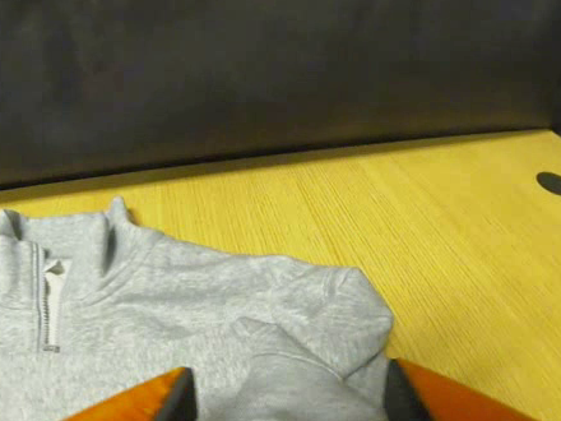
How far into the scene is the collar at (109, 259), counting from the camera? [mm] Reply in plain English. It's 305 millimeters away.
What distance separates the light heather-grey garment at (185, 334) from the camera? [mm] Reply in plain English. Roughly 268 millimeters.
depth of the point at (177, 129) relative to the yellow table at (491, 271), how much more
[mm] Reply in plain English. The point at (177, 129) is 78 millimeters farther back.
